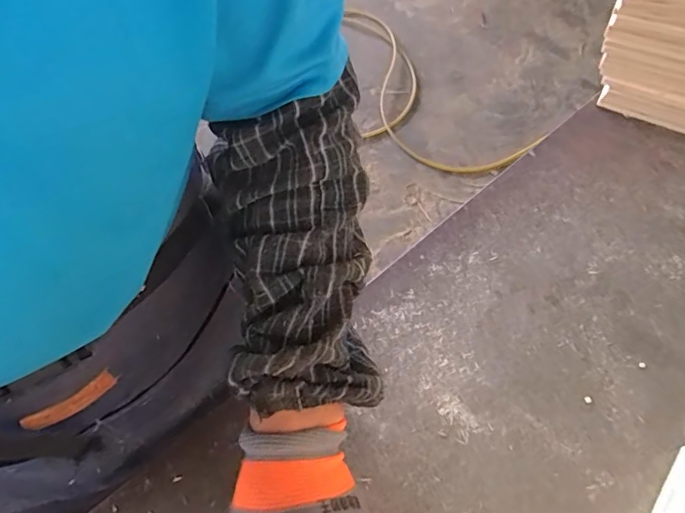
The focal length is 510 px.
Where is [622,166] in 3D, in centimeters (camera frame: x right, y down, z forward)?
(33.6, -10.9, 61.6)

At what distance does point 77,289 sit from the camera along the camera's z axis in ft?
0.91

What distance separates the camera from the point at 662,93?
0.61 meters

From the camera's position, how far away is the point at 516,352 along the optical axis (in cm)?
52.2

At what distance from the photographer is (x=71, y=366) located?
325mm

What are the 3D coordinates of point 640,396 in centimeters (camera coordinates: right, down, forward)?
(28.6, 13.4, 50.0)

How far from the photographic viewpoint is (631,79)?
0.61 meters

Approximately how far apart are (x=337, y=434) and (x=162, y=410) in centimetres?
19.9

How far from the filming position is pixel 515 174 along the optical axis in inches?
24.93

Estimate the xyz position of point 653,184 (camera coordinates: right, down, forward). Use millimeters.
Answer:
(368, -86, 609)

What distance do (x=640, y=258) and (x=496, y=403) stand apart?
0.781ft

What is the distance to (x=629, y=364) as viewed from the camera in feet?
1.68

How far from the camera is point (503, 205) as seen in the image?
0.61 meters

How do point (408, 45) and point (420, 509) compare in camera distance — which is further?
point (408, 45)

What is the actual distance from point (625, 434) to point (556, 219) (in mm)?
233

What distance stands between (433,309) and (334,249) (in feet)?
0.74

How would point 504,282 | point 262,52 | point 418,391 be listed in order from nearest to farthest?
point 262,52, point 418,391, point 504,282

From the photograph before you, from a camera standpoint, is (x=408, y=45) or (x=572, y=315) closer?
(x=572, y=315)

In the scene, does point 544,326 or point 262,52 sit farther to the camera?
point 544,326

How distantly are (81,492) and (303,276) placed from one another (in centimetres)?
36.0

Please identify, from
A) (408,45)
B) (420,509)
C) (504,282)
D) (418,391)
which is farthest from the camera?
(408,45)

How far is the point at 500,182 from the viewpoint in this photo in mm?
619

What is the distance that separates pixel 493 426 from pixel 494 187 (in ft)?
0.92
